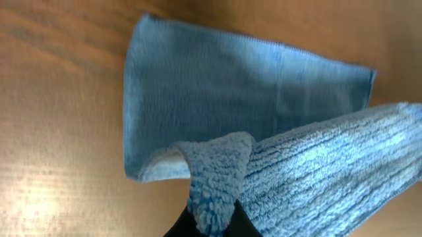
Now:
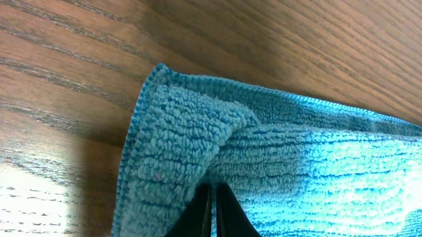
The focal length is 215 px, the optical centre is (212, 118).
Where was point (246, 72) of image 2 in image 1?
[194, 17]
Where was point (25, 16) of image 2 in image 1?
out of view
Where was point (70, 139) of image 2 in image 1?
[94, 51]
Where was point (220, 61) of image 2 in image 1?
[176, 10]
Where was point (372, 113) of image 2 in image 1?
[286, 46]
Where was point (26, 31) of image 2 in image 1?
out of view
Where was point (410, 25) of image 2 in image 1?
out of view
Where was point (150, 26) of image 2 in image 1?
out of view
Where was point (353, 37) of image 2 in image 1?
out of view
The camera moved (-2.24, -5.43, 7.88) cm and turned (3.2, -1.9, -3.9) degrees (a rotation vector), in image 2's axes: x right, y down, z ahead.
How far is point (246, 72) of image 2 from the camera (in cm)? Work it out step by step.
In image 1: (194, 17)
Lens distortion: small
Without the rotation = (194, 17) rotated by (-3.2, 1.9, 3.9) degrees = (208, 31)
Disparity in y = 31 − 72 = -41 px
Pixels from centre = 31 − 118 = -87 px
Depth = (focal length × move down − pixels from centre × move ahead) / disparity = (215 × (-5.43) − (-87) × 7.88) / (-41) = (-1167.45 − (-685.56)) / (-41) = -481.89 / (-41) = 11.8 cm
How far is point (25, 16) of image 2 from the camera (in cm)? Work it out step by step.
In image 1: out of view, so can't triangulate
Depth by eye ≈ 7.6 cm
